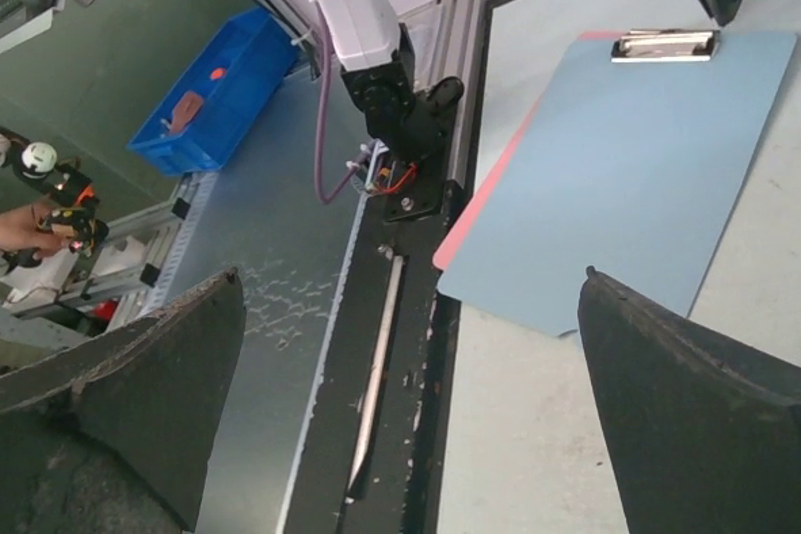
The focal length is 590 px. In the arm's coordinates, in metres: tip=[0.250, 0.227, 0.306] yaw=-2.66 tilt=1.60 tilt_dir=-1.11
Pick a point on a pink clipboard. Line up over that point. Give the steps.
Pink clipboard: pixel (446, 252)
Spot straight below the gripper: (677, 521)
Gap right in the picture ≈ -0.146 m
Gap up in the picture ≈ 0.258 m
Picture right, in the arm's axes = (cos(yaw), sin(yaw)) = (cos(-2.66), sin(-2.66)) = (-0.886, -0.463)
Picture up, in the arm's axes = (-sin(yaw), cos(yaw)) = (0.463, -0.886)
Move = gap right × picture right + gap up × picture up = -0.146 × (-0.886, -0.463) + 0.258 × (0.463, -0.886) = (0.249, -0.161) m
Target = tip + move = (0.250, 0.227) + (0.249, -0.161) = (0.499, 0.066) m
Length of the move = √(0.249² + (-0.161)²) = 0.297 m
Lined up before the move (within 0.02 m)? 0.297 ≥ 0.02, so no
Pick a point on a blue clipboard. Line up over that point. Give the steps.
Blue clipboard: pixel (613, 198)
Spot straight below the gripper: (677, 521)
Gap right in the picture ≈ 0.019 m (measured parallel to the ground, though from here the point appears left of the landing spot)
Gap up in the picture ≈ 0.247 m
Picture right, in the arm's axes = (cos(yaw), sin(yaw)) = (cos(-2.66), sin(-2.66)) = (-0.886, -0.463)
Picture up, in the arm's axes = (-sin(yaw), cos(yaw)) = (0.463, -0.886)
Move = gap right × picture right + gap up × picture up = 0.019 × (-0.886, -0.463) + 0.247 × (0.463, -0.886) = (0.098, -0.228) m
Target = tip + move = (0.250, 0.227) + (0.098, -0.228) = (0.348, -0.001) m
Length of the move = √(0.098² + (-0.228)²) = 0.248 m
Lined up before the move (within 0.02 m)? 0.248 ≥ 0.02, so no
